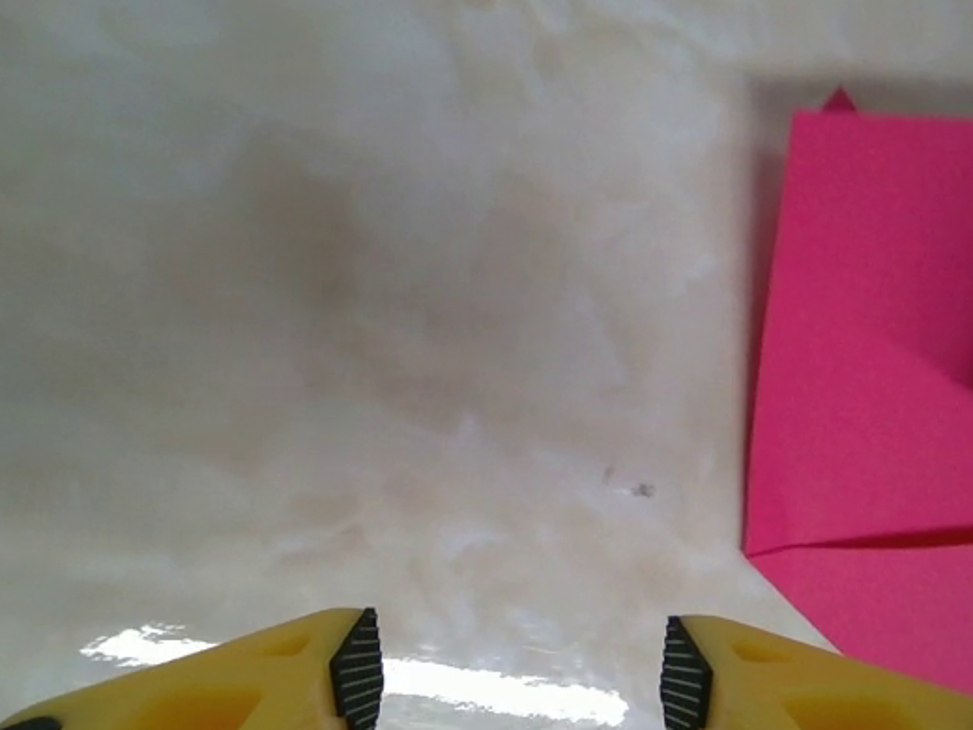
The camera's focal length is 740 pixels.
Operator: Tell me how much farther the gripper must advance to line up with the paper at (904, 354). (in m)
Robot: 0.093 meters.
